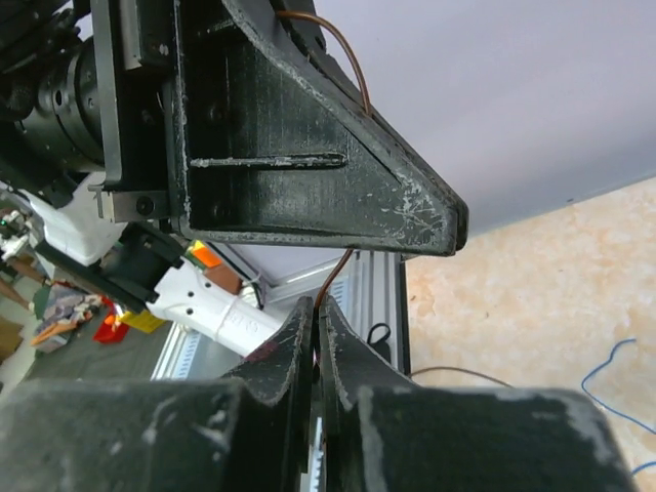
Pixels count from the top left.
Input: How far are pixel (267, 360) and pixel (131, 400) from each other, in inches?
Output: ~2.2 inches
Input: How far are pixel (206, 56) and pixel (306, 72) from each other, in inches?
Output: ~1.4 inches
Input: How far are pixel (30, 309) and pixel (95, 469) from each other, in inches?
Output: ~162.1 inches
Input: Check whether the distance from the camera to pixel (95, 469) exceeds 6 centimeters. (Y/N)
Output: N
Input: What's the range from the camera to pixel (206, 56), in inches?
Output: ~4.7 inches
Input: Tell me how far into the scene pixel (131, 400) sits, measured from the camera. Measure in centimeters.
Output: ~3.3 centimeters
